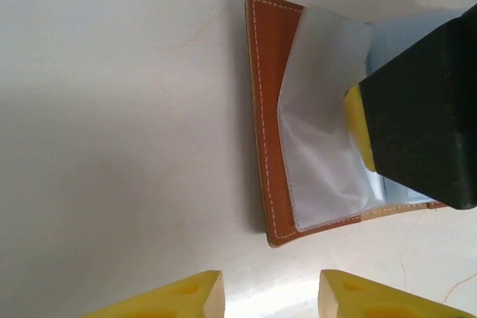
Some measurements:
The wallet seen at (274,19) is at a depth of 5.8 in.
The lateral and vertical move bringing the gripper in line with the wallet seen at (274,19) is 0.1 in right and 2.5 in up.
